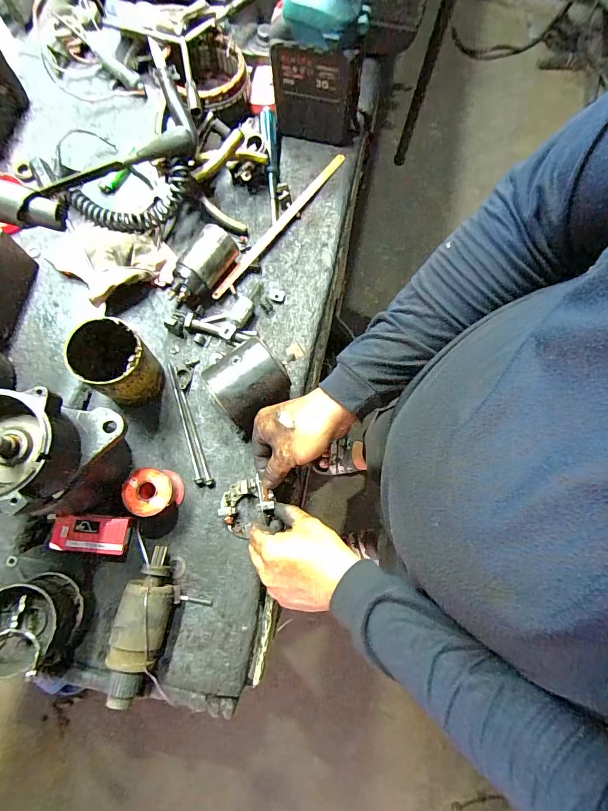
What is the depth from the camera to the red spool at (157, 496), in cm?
44.0
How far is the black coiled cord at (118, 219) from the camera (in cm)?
51.0
